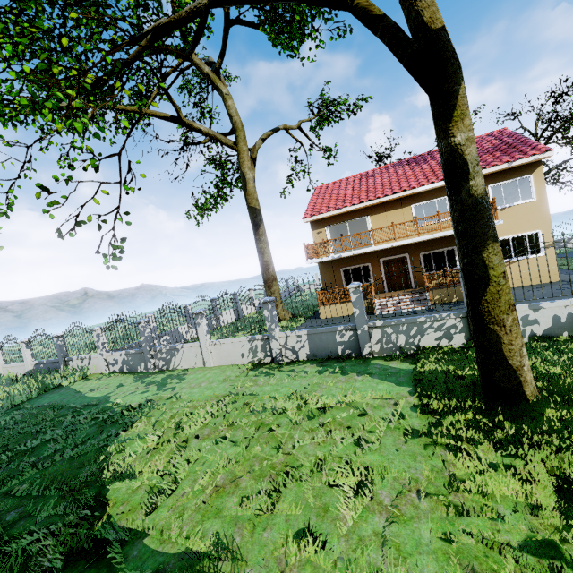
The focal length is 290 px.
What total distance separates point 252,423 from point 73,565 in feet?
10.8

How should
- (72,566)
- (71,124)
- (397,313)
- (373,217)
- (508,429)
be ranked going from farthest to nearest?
(373,217) > (397,313) > (71,124) > (508,429) > (72,566)

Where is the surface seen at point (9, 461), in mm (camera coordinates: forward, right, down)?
(6684, -6464, 4083)

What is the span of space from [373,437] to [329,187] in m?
20.8

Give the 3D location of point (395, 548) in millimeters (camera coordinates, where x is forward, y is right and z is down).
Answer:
(3008, 1142, 2749)

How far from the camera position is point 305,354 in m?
10.3

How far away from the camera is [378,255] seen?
1867cm

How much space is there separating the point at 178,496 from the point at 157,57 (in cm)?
2038

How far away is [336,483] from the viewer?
4.05 m

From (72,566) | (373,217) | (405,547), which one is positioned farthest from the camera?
(373,217)

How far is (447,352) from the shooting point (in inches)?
318

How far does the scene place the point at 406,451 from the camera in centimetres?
441

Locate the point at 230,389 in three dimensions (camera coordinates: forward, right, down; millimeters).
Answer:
(8562, -1672, 3064)

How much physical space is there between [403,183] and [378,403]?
15.7m

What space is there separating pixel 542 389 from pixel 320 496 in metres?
4.34

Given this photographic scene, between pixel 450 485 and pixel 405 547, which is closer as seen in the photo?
pixel 405 547

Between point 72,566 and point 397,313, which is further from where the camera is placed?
point 397,313

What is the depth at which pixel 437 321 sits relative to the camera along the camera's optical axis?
8586 mm

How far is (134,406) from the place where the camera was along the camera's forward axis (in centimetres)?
876

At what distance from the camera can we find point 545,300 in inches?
481

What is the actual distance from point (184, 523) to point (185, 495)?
0.56 metres

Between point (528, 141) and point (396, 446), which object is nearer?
point (396, 446)

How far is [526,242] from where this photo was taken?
15.8 metres
